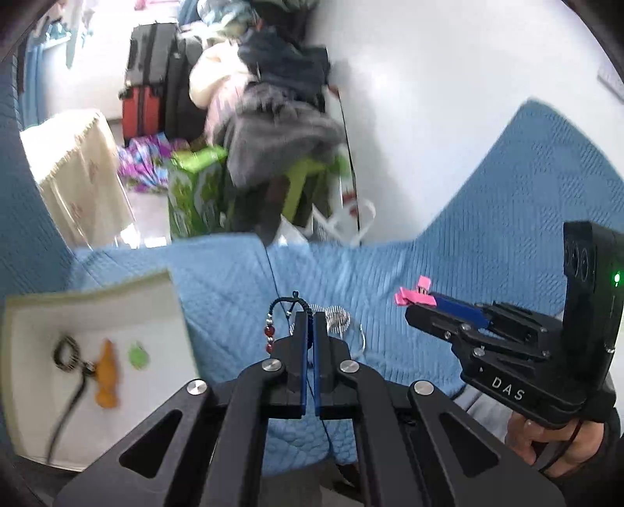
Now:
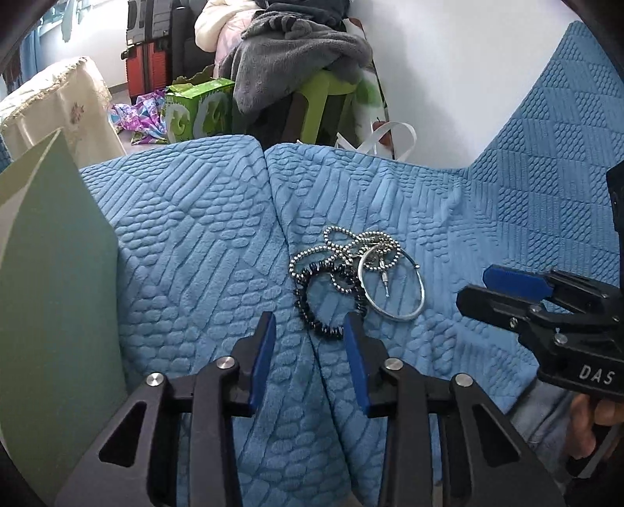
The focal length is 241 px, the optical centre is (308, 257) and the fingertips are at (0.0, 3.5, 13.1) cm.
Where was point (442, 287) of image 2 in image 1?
[378, 338]
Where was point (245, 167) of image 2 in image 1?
[257, 265]
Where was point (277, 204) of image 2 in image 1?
[279, 293]
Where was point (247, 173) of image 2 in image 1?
[258, 270]
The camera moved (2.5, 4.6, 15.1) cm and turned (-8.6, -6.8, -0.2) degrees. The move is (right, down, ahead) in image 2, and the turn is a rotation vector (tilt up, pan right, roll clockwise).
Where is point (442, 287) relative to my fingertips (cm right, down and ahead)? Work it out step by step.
Match in image 1: (378, 338)
Lens distortion: too large to triangulate
Depth: about 20.0 cm
Right of the camera: about 12.6 cm
Down from the camera: about 2.8 cm
Offset = (right, down, depth) - fingertips = (12.6, 2.8, 20.0) - (0.0, 3.5, 13.1) = (12.6, -0.7, 6.9) cm
Between the fingers? no
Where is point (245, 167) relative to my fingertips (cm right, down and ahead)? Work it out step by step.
Match in image 1: (257, 265)
Lens distortion: too large to triangulate
Depth: about 20.6 cm
Right of the camera: about -5.9 cm
Down from the camera: about -8.4 cm
Offset = (right, down, depth) - fingertips = (-5.9, -8.4, 20.6) - (0.0, 3.5, 13.1) = (-5.9, -11.9, 7.5) cm
Between the fingers? no
